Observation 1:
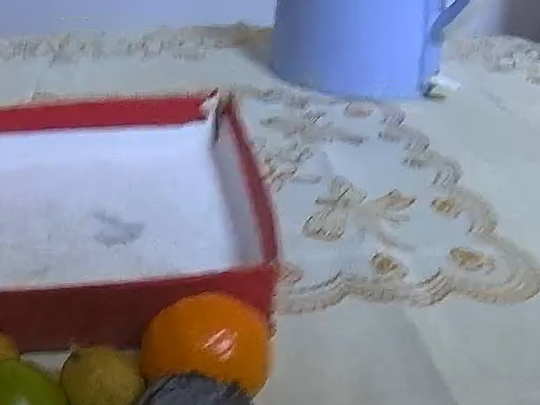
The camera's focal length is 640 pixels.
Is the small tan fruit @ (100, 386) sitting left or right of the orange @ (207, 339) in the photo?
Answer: left
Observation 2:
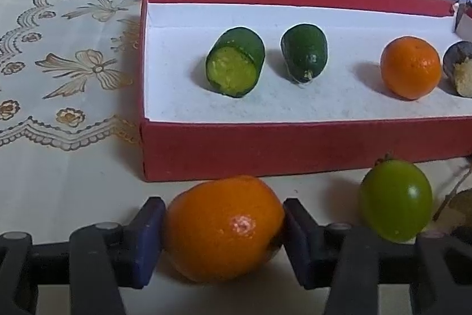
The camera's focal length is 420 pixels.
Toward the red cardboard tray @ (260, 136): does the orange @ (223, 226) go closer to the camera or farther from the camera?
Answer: farther
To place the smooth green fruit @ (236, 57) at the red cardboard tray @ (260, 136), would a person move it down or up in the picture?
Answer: down
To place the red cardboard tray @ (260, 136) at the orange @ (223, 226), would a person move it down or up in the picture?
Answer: down
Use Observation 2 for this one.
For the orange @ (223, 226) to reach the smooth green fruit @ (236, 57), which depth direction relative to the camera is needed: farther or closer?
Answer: farther
